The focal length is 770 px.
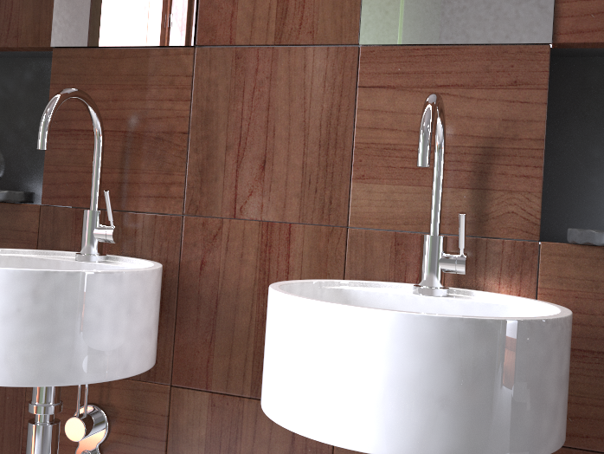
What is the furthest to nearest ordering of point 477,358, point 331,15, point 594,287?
point 331,15, point 594,287, point 477,358

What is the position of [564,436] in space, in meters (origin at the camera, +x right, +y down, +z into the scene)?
(0.33, 0.27, 1.01)

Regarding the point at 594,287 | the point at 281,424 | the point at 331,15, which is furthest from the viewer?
the point at 331,15

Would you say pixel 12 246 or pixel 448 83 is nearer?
pixel 448 83

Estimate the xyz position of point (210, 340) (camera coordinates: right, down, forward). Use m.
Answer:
(-0.17, 0.21, 1.41)

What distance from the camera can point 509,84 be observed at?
4.13ft

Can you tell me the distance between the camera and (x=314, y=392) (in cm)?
94

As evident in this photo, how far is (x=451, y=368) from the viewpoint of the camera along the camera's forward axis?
2.92 feet

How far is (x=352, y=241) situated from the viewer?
133 cm

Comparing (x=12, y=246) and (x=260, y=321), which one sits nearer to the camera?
(x=260, y=321)

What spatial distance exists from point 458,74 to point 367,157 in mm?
204

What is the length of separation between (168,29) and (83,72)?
20 cm

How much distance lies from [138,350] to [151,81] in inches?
20.9

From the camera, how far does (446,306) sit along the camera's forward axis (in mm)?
1208

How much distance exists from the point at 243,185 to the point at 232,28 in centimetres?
29

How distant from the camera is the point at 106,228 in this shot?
1.41 metres

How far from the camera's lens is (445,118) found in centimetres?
121

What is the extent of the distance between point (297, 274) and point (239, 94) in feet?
1.13

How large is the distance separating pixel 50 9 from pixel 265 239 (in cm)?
65

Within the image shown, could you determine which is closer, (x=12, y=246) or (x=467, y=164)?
(x=467, y=164)

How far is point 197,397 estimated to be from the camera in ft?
4.65

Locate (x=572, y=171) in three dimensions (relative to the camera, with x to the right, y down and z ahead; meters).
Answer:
(0.47, -0.10, 1.34)

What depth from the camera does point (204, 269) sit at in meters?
1.42
